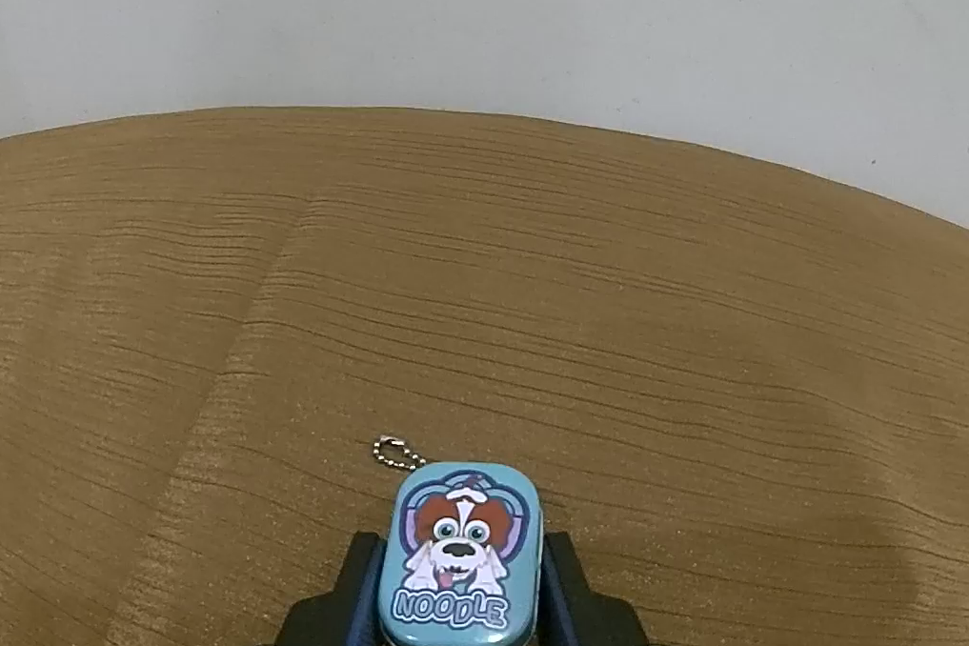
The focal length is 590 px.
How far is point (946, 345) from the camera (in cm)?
18.7
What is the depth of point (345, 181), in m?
0.241
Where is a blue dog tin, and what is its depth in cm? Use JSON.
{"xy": [459, 585], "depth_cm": 10.1}
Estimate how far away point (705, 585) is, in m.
0.130
